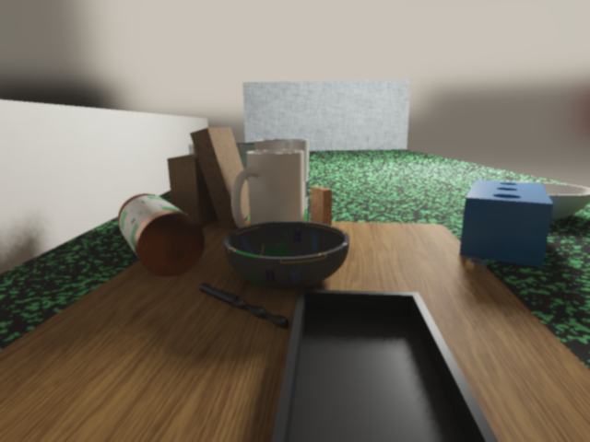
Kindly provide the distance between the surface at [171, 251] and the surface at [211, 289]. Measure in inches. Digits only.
2.6

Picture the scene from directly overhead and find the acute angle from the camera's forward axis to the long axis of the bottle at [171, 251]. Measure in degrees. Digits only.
33

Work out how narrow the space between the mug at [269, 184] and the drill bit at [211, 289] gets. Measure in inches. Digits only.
3.4

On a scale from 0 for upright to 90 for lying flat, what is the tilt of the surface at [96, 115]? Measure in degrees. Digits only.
0

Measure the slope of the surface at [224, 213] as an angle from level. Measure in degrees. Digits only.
90

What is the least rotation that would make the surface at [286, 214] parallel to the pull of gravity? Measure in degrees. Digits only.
0

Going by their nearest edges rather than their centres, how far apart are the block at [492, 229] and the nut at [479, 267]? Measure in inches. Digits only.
1.0

